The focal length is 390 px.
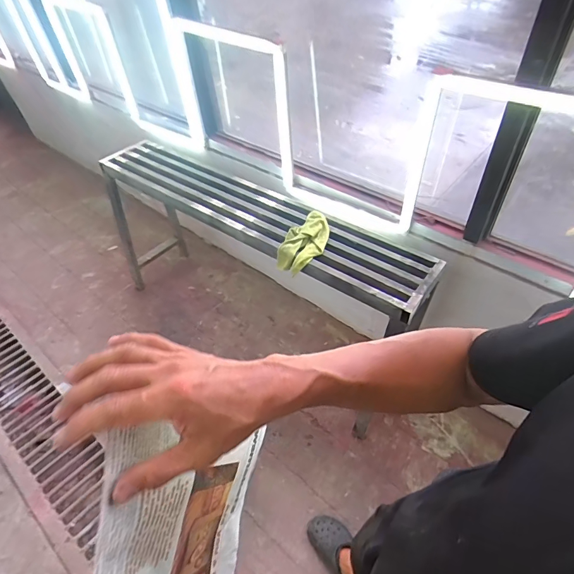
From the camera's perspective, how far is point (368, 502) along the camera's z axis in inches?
52.44

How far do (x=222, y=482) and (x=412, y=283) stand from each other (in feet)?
2.71

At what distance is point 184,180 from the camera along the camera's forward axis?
5.164 ft

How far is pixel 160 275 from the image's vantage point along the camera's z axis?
224.3 centimetres

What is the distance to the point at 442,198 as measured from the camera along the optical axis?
2669 mm

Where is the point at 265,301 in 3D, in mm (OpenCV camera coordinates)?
(-109, 73, 2018)

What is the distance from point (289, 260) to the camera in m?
1.19

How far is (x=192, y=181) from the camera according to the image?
1564mm

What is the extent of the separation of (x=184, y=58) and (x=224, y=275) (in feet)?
3.36

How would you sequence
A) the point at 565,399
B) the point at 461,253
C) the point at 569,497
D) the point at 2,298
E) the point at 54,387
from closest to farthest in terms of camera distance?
the point at 569,497 → the point at 565,399 → the point at 461,253 → the point at 54,387 → the point at 2,298

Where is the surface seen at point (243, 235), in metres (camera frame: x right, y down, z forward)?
(-0.143, -0.170, 1.292)

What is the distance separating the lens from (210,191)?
1492 millimetres

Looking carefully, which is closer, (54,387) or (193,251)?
(54,387)

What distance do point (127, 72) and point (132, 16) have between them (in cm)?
28.1

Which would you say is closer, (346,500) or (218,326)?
(346,500)

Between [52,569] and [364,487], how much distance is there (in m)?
1.04

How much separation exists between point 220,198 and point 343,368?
1.19m

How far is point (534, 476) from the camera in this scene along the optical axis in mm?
245

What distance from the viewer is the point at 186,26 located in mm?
1414

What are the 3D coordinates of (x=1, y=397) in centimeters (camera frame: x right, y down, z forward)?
(-127.6, 49.6, 175.2)

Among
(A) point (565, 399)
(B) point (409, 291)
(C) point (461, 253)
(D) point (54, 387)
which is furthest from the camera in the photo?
(D) point (54, 387)

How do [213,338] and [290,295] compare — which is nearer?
[213,338]

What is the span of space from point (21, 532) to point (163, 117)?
1.89 m
